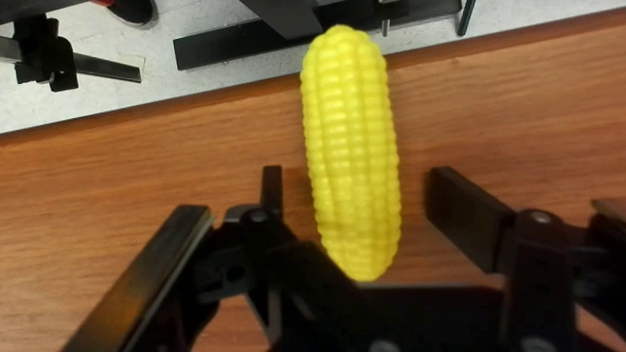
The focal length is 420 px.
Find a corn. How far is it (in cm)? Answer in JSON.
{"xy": [347, 117], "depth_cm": 14.6}
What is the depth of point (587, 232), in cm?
11.5
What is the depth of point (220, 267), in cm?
11.2
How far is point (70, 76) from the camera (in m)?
0.344
